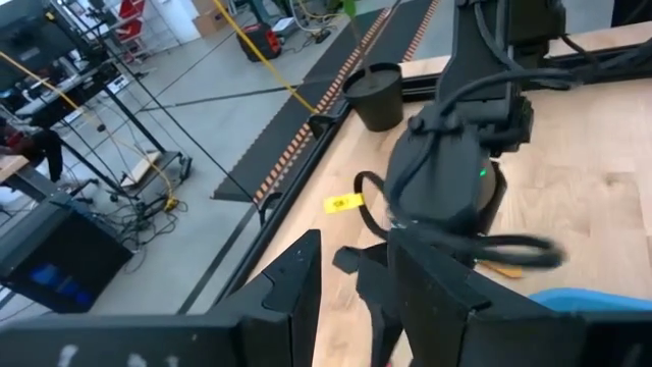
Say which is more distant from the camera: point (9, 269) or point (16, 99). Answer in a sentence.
Point (16, 99), it's more distant.
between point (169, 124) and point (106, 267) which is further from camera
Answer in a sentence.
That's point (169, 124).
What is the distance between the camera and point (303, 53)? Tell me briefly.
3.83m.
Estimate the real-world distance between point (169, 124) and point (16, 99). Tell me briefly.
Around 1.53m, point to point.
